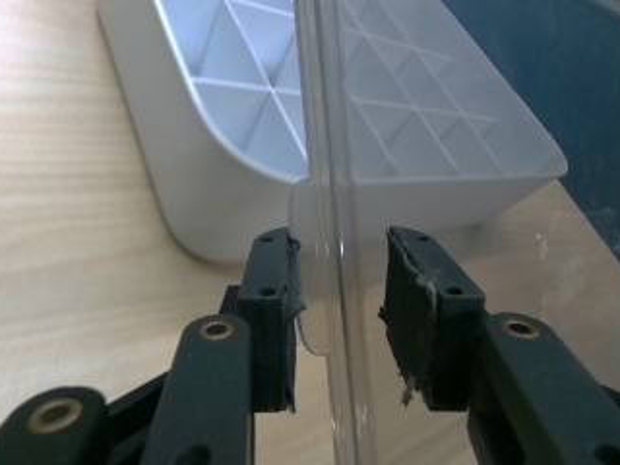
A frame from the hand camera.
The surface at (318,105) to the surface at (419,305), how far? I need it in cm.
5.0 cm
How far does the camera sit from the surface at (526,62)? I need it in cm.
17.9 cm
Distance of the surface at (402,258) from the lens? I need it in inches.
3.5 in
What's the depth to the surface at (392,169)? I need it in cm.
12.2 cm
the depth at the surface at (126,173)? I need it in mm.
219 mm
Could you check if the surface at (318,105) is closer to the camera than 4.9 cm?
nope
